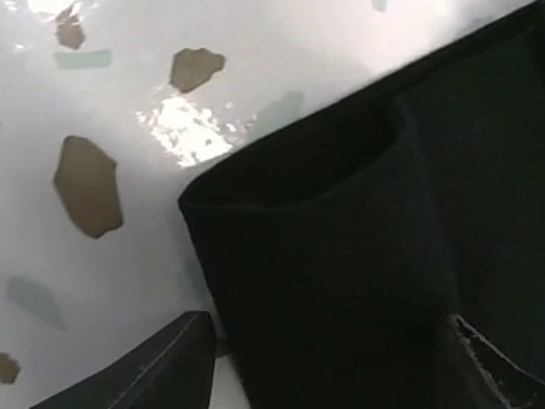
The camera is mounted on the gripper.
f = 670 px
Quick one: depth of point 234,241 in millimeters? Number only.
143
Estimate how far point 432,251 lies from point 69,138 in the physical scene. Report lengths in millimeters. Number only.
83
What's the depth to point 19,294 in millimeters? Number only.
141
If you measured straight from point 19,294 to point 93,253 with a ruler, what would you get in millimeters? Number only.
16
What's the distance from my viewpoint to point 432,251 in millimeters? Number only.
155
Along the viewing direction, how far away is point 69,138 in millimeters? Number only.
140
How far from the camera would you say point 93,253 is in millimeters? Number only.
145
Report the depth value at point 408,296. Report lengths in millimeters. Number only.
152
